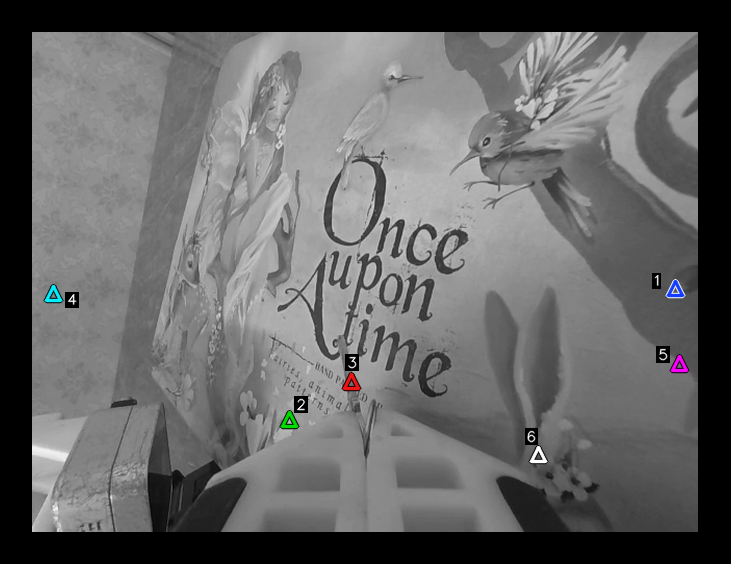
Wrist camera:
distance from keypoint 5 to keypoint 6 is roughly 2.8 cm
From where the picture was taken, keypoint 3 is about 10.8 cm away.
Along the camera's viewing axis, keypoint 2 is 12.5 cm out.
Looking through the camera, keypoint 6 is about 7.2 cm away.
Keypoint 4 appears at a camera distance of 56.5 cm.
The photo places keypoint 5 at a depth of 6.0 cm.
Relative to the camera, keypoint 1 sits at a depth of 6.2 cm.
